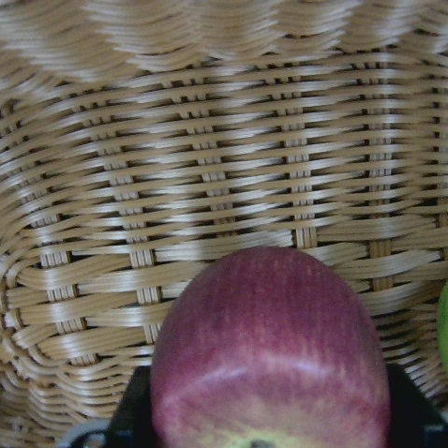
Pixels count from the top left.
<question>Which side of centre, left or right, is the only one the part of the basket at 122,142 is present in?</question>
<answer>Left.</answer>
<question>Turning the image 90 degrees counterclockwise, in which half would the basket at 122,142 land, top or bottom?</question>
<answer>Bottom.</answer>
